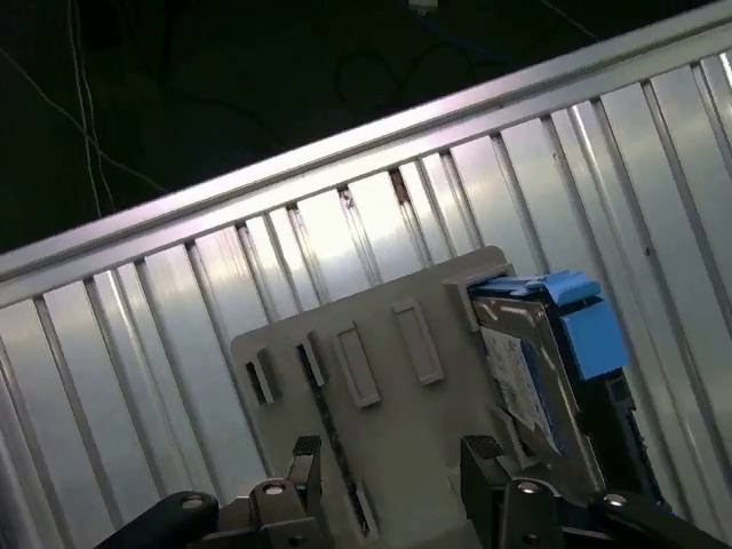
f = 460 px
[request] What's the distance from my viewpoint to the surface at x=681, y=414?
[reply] about 33.2 cm
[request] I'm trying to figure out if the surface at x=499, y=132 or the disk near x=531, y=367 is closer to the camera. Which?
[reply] the disk near x=531, y=367
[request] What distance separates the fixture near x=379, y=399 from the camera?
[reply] about 31.4 cm
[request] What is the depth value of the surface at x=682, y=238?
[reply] about 33.3 cm
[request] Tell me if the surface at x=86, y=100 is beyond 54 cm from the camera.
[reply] yep
